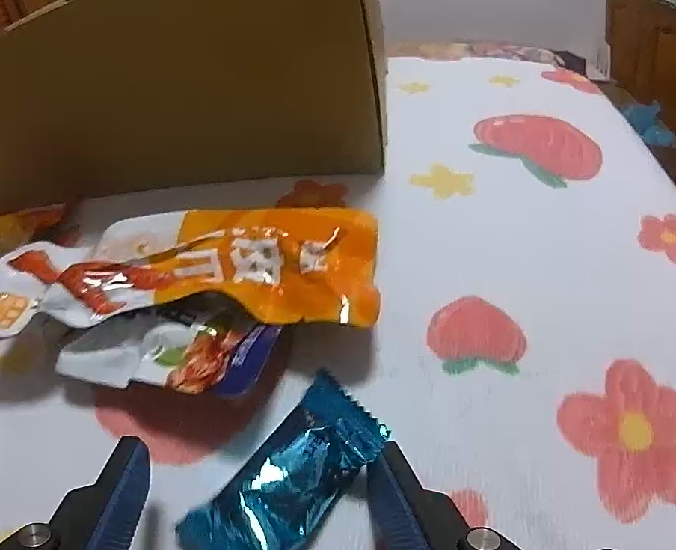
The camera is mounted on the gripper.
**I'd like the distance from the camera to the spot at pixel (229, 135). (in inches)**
9 in.

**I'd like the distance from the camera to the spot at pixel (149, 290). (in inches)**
6 in.

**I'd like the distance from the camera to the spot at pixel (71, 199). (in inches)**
10 in.

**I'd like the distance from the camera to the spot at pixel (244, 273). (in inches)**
6 in.

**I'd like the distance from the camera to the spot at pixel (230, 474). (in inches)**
5 in.

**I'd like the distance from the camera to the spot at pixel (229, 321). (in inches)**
6 in.

